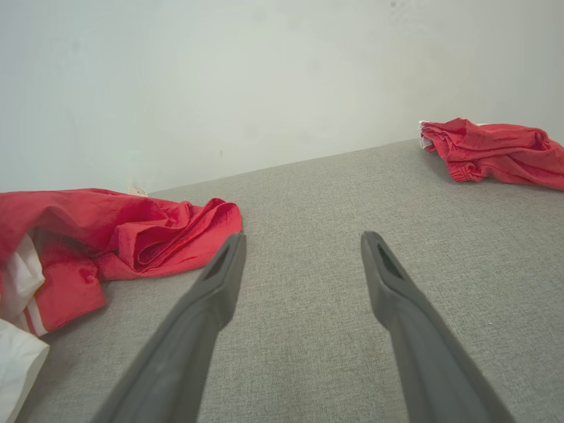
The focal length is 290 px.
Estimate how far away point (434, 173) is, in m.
0.35
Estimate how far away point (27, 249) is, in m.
0.23
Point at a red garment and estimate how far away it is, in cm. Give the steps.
Position in the image: (504, 151)
Edge pixels: (507, 183), (513, 125)
Span in pixels = √((513 − 507)² + (183 − 125)²) = 58 px
Actual span ≈ 6.1 cm
Distance = focal length × actual span / span in pixels = 290 × 6.1 / 58 = 30.5 cm
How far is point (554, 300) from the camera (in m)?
0.19
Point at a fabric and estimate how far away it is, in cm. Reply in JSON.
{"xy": [549, 269], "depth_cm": 21.1}
